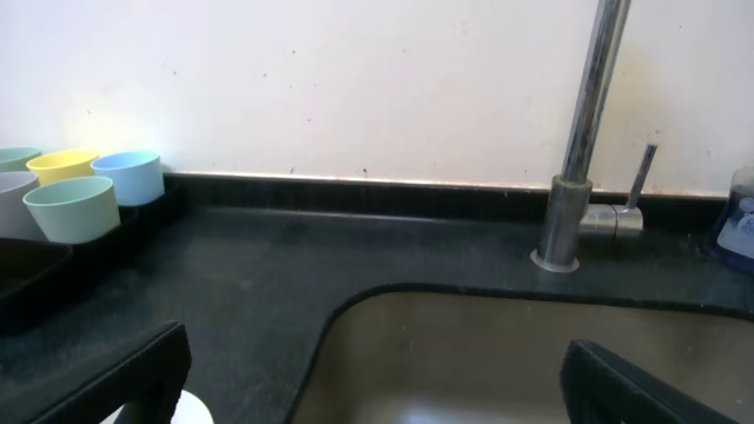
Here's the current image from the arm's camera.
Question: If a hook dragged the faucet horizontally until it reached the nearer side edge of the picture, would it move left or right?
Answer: right

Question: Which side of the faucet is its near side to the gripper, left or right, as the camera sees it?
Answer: left

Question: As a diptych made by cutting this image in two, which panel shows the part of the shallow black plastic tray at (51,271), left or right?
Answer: left

